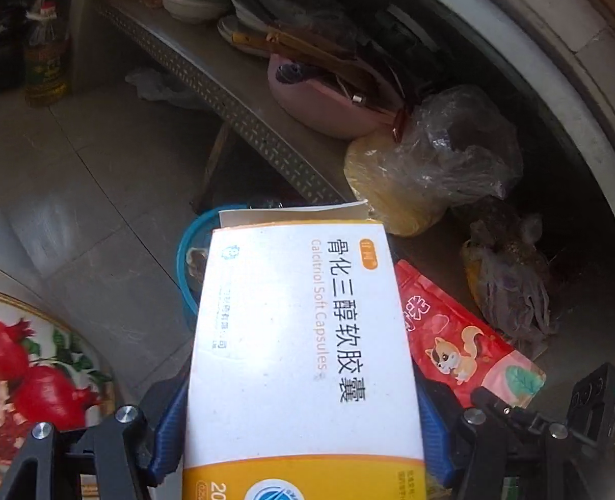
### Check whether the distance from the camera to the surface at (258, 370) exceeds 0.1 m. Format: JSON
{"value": false}

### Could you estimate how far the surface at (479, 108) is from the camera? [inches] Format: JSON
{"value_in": 13.0}

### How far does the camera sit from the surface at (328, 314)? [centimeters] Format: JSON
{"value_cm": 9.8}

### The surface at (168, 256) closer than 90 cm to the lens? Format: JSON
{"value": true}

